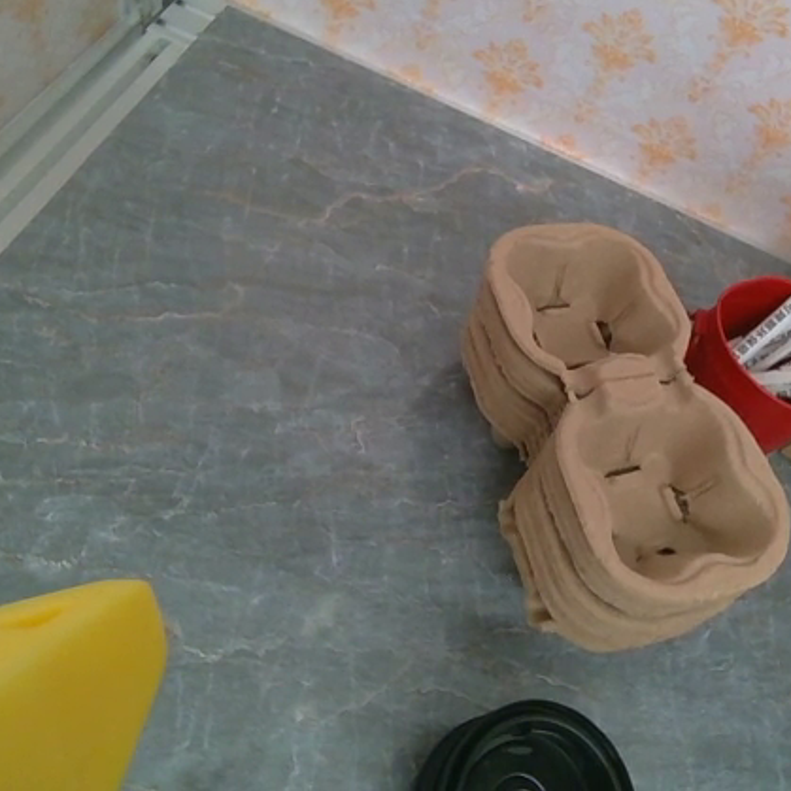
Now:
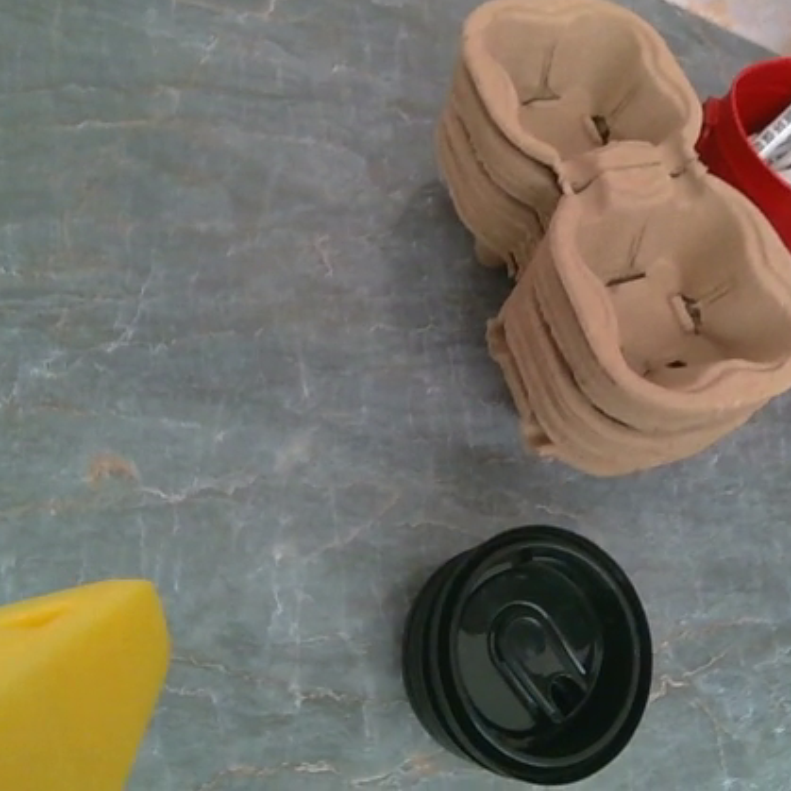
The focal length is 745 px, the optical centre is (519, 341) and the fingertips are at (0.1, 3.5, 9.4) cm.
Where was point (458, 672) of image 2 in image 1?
out of view
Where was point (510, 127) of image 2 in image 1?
[525, 342]
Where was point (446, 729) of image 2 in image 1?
out of view
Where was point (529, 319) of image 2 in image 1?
[536, 507]
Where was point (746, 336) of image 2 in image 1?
[727, 529]
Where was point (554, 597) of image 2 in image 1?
[550, 770]
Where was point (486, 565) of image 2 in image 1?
[489, 736]
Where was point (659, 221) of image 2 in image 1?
[652, 423]
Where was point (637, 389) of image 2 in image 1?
[627, 581]
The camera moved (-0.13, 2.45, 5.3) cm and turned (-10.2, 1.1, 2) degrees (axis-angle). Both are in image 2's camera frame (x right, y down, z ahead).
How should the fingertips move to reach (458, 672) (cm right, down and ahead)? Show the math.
In image 1: out of view, so can't triangulate
Estimated depth ~ 27.5 cm
Right of the camera = (x - centre x) * depth / focal length = (458 - 519) * 27.5 / 745 = -2.3 cm
Down from the camera = (y - centre y) * depth / focal length = (672 - 341) * 27.5 / 745 = 12.2 cm
From the fingertips = (right, down, depth) - fingertips = (-2.3, 12.2, 27.5) - (0.1, 3.5, 9.4) = (-2.4, 8.7, 18.1) cm
Between the fingers? no
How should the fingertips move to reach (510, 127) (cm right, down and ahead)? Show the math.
In image 1: (525, 342)
Lens distortion: small
Without the rotation = (525, 342) rotated by (10.2, -1.1, -2) degrees = (508, 208)
Shift in y = 208 - 127 = 81 px
Pixels from centre = 208 - 341 = -133 px
Depth = (focal length * move down - pixels from centre * move ahead) / shift = (745 * 2.45 - (-133) * 5.3) / 81 = (1825.25 - (-704.9)) / 81 = 2530.15 / 81 = 31.2 cm
Right of the camera = (x - centre x) * depth / focal length = (510 - 519) * 31.2 / 745 = -0.4 cm
Down from the camera = (y - centre y) * depth / focal length = (127 - 341) * 31.2 / 745 = -9.0 cm
From the fingertips = (right, down, depth) - fingertips = (-0.4, -9.0, 31.2) - (0.1, 3.5, 9.4) = (-0.5, -12.5, 21.8) cm
Between the fingers? no
